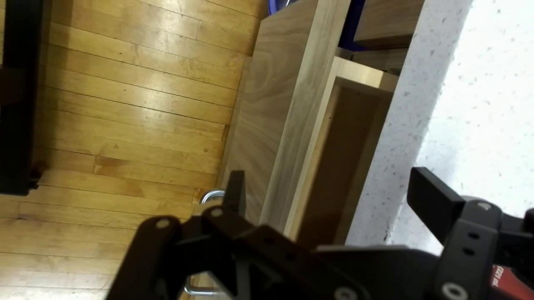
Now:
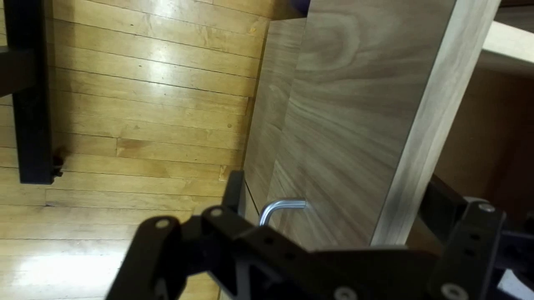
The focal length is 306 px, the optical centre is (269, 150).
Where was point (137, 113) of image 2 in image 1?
[117, 133]
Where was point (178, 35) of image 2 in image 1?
[163, 65]
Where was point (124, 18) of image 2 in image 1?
[114, 47]
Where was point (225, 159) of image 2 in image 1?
[199, 182]
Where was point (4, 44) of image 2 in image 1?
[0, 62]
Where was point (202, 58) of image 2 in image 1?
[183, 87]
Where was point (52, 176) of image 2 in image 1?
[28, 188]
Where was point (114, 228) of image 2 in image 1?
[84, 245]
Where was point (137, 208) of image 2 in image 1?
[109, 226]
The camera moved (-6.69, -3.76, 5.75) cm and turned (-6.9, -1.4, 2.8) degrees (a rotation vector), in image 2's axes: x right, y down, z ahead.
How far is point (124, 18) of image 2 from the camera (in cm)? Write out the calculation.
Same point in image 1: (114, 47)
Lens distortion: small
With the camera's turn undone = (114, 47) rotated by (6.9, 1.4, -2.8) degrees = (110, 14)
Disparity in x = 110 − 124 = -14 px
Pixels from centre = 110 − 269 = -159 px
Depth = (focal length × move right − pixels from centre × move ahead) ÷ disparity = (306 × (-6.69) − (-159) × 5.75) ÷ (-14) = (-2047.14 − (-914.25)) ÷ (-14) = -1132.89 ÷ (-14) = 80.9 cm
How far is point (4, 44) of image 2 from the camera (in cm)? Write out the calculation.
Same point in image 1: (0, 62)
Lens distortion: small
With the camera's turn undone = (0, 62) rotated by (6.9, 1.4, -2.8) degrees = (-2, 36)
Disparity in y = 36 − 44 = -8 px, too small to triangulate
Depth ≈ 75.3 cm
